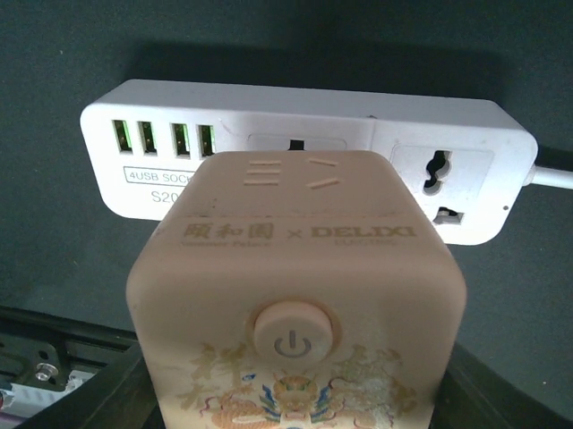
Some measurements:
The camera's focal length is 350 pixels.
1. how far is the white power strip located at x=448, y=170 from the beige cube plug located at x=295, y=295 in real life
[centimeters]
8.8 cm
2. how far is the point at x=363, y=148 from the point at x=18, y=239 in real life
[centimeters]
20.2 cm
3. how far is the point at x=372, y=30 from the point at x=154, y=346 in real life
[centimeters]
12.2 cm
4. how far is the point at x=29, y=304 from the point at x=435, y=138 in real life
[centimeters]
26.7 cm
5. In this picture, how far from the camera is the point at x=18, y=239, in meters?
0.201 m
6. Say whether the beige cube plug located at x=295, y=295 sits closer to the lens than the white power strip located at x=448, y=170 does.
yes
